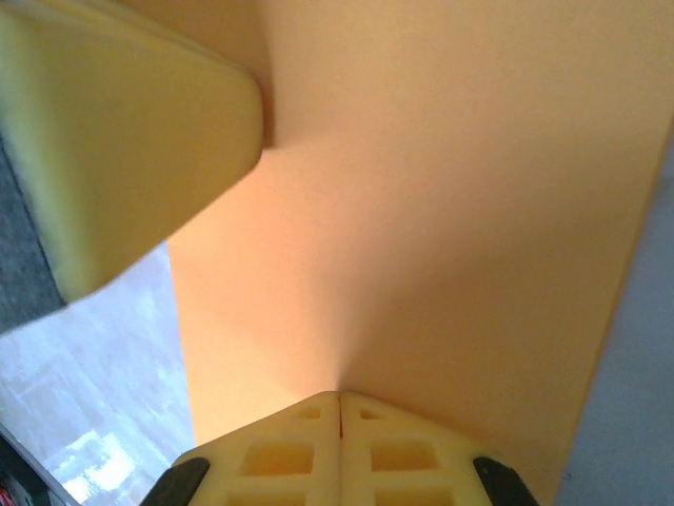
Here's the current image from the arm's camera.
Question: Is the sheet at pixel <442, 190> at less than 50 millimetres from the camera?
Answer: no

Question: Does the camera see the spot at pixel <301, 130> at a greater distance than the spot at pixel <143, 329>?
Answer: no

Question: How far is the spot at pixel <139, 329> from where the picture was taken?
Answer: 136 millimetres

Question: How much distance separates the camera from the spot at pixel <175, 295>?
Answer: 117 millimetres

Question: Need depth of the spot at pixel <348, 67> from the camera.
Answer: 66 millimetres

Question: Could you estimate how far the spot at pixel <370, 436> is from the camera?
Answer: 71 millimetres

